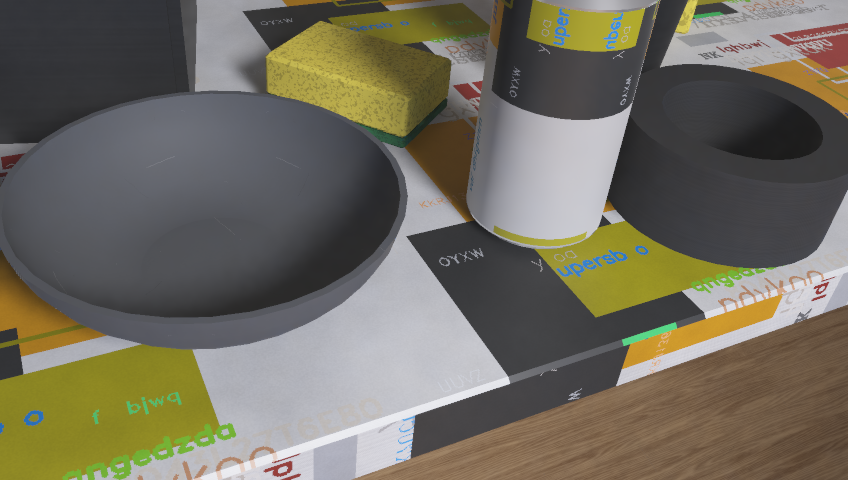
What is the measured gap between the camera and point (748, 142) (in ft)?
1.446

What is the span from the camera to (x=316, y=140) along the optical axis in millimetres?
382

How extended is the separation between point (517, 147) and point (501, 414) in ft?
0.365

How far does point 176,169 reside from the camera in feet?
1.249

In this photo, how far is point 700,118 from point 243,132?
0.241 meters

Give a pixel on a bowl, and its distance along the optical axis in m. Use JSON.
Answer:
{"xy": [202, 217], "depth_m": 0.372}

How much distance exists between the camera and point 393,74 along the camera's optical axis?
1.442 ft

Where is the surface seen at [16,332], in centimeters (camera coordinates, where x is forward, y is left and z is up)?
(31.3, 15.6, -3.5)

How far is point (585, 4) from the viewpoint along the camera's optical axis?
12.00 inches

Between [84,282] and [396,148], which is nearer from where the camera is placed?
[84,282]

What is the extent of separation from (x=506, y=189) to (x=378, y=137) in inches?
4.14

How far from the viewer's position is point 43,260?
1.028 ft

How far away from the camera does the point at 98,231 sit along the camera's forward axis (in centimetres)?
34.9

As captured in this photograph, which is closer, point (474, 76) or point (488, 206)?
point (488, 206)

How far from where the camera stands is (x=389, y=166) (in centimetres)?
34.9

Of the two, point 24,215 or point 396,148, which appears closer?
point 24,215

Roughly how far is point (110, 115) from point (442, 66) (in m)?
0.179

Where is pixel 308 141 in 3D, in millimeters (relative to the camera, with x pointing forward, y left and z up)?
(384, 54, 46)
